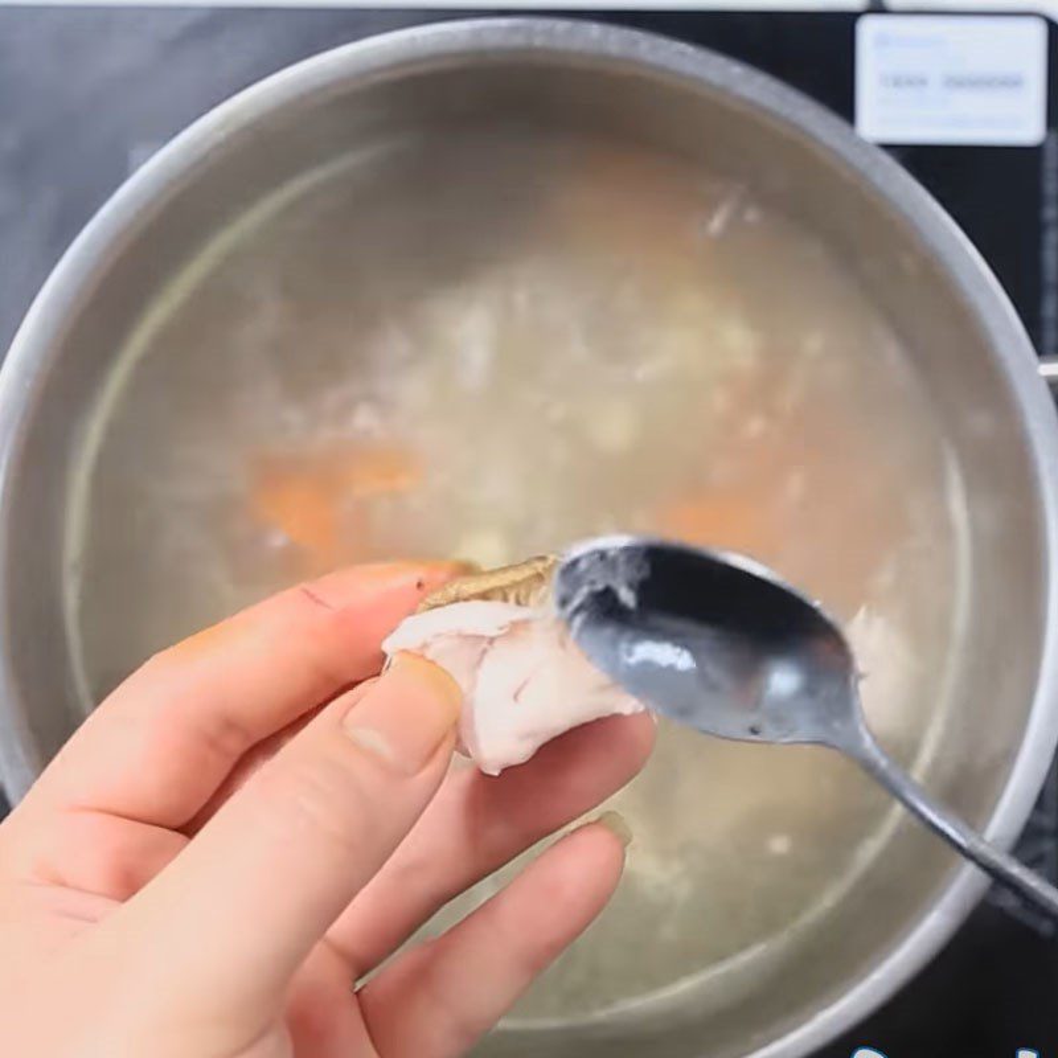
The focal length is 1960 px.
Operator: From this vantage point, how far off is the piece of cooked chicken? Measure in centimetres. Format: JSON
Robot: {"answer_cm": 36.5}
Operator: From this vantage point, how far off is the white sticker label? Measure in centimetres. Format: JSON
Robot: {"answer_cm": 43.9}
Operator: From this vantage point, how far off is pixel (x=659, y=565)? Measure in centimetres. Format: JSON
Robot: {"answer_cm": 35.0}
